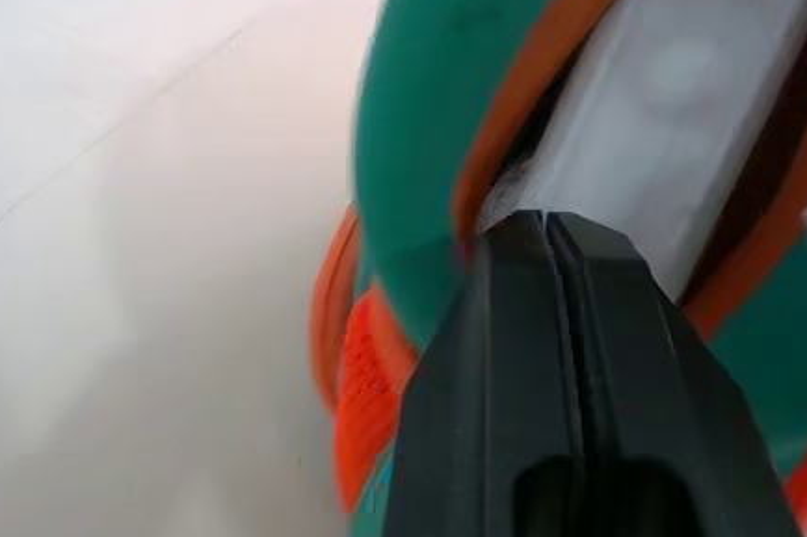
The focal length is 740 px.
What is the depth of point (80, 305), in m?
0.211
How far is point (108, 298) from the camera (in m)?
0.216
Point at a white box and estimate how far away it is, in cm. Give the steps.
Position in the image: (700, 112)
Edge pixels: (609, 13), (778, 95)
Apparent span = √((778 − 609)² + (95 − 13)²) = 188 px
Real span ≈ 2.6 cm
Distance = focal length × real span ÷ apparent span = 740 × 2.6 ÷ 188 = 10.2 cm
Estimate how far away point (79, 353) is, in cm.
20.2
